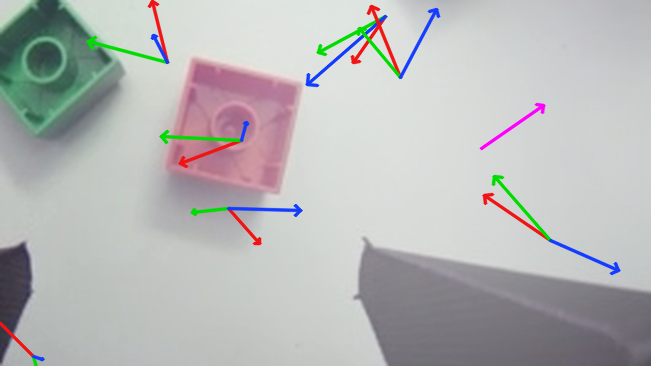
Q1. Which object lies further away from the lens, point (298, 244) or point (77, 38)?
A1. Point (298, 244)

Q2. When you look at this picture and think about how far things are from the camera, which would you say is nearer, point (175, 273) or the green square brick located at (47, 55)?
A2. The green square brick located at (47, 55)

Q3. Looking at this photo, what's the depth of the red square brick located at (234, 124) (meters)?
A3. Approx. 0.159m

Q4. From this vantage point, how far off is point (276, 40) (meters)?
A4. Approx. 0.174m

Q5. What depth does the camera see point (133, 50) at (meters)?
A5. Approx. 0.162m

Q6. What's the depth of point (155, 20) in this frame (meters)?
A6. Approx. 0.164m

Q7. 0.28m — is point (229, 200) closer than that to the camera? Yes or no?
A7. Yes

